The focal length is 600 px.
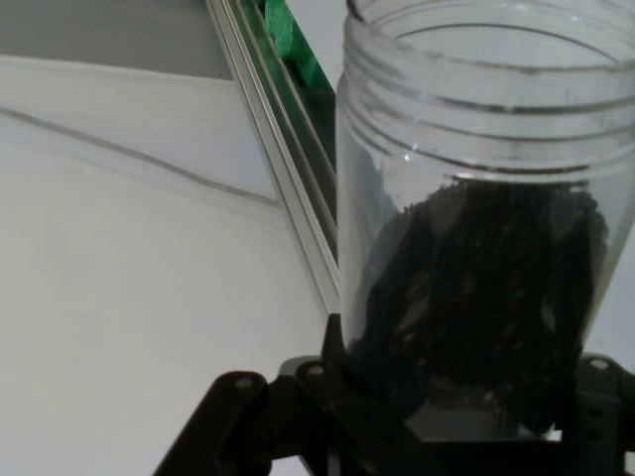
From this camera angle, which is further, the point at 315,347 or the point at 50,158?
the point at 50,158

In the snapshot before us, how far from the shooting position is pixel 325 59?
585mm

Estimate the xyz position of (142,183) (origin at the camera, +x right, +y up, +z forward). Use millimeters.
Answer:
(-204, 62, 701)

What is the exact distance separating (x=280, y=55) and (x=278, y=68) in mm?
21

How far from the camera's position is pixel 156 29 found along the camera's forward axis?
939 millimetres

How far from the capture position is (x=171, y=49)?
0.912 m

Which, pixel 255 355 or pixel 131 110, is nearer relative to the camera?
pixel 255 355

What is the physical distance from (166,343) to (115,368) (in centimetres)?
5.1

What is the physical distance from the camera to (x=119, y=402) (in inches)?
20.24

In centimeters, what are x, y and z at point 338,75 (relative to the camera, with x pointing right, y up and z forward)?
(1.9, 15.1, 56.1)

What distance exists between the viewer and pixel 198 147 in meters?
0.775

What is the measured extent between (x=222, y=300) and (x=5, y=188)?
0.257 meters

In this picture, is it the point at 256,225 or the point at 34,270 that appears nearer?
the point at 34,270

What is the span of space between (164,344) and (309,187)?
0.227 m

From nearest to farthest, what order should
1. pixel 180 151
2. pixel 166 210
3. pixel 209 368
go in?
pixel 209 368 < pixel 166 210 < pixel 180 151

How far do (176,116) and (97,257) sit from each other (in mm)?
267

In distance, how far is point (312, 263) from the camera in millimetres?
639

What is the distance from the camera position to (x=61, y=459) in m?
0.468

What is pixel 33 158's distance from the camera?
676mm

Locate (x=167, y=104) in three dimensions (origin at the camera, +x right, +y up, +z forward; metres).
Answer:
(-0.204, 0.180, 0.815)

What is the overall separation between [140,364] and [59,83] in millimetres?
424

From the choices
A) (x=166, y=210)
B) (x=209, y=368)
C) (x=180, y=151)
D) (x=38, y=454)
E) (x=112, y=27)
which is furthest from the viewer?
(x=112, y=27)

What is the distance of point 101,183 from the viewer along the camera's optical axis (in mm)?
681
